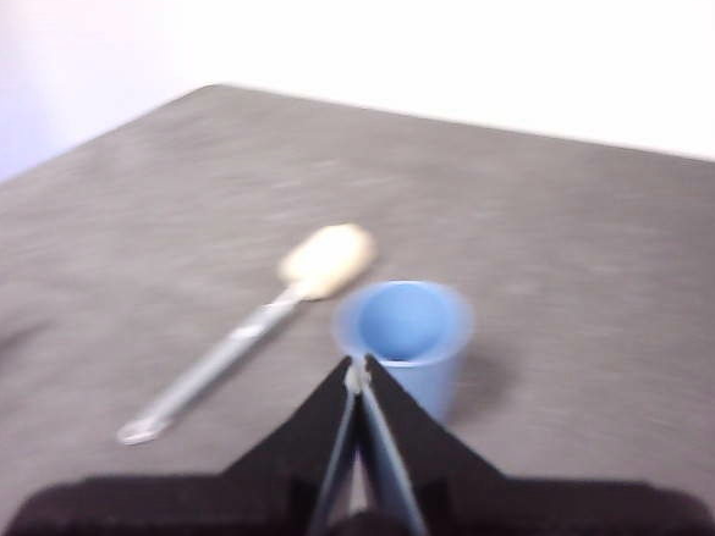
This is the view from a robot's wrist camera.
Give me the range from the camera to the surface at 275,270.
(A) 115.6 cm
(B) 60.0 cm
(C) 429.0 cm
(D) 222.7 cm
(B)
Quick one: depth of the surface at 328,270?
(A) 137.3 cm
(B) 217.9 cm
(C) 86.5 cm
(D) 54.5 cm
(D)
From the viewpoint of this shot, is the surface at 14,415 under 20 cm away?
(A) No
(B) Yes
(A)
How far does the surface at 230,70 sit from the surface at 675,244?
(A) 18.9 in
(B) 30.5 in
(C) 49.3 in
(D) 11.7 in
(B)
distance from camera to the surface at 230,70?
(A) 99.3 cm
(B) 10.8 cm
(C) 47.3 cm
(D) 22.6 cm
(A)
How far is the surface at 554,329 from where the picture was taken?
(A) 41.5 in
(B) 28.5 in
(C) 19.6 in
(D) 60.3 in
(C)
